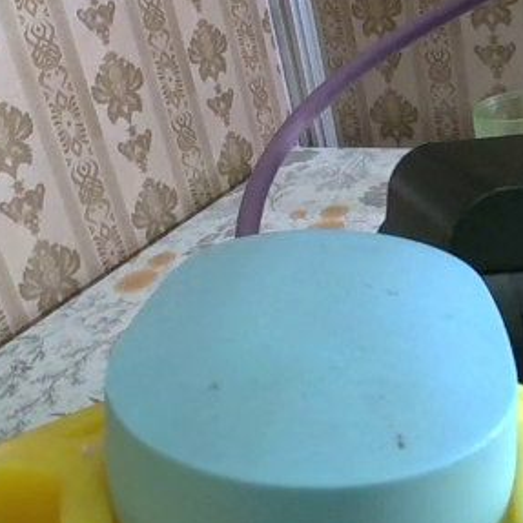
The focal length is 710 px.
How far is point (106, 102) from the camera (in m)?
0.70
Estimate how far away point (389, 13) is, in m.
0.86
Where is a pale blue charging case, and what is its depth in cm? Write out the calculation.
Pixel: (312, 383)
Edges: (108, 419), (514, 419)
Apparent span = 514 - 108 = 406 px
True span: about 3.4 cm
Distance from the camera = focal length * true span / apparent span = 710 * 3.4 / 406 = 5.9 cm
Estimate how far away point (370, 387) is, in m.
0.06
